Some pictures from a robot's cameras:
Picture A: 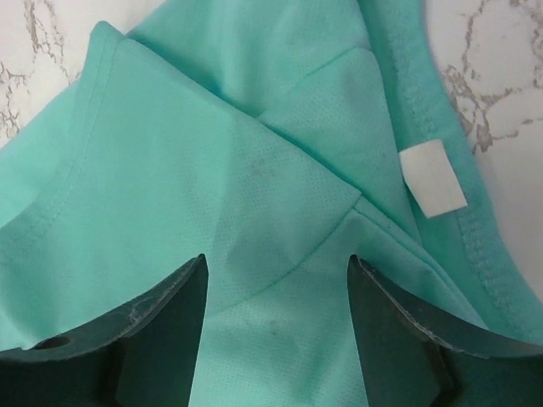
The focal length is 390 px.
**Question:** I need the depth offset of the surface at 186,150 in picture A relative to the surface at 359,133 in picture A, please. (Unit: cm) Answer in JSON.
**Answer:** {"estimate_cm": 2.8}

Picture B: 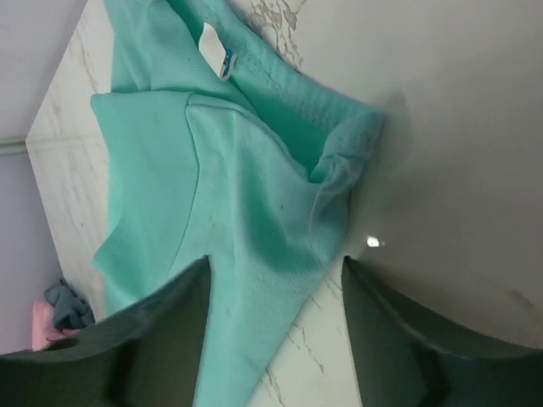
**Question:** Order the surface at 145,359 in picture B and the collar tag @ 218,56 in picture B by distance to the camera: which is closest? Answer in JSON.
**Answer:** {"estimate": "surface at 145,359 in picture B"}

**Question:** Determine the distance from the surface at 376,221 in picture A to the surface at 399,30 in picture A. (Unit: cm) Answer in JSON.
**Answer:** {"estimate_cm": 7.0}

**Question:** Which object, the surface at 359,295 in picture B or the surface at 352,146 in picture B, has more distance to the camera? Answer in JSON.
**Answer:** {"estimate": "surface at 352,146 in picture B"}

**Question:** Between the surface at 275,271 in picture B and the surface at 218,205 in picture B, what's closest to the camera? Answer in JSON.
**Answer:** {"estimate": "surface at 275,271 in picture B"}

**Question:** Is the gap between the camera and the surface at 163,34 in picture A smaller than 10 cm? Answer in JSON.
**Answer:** {"estimate": false}

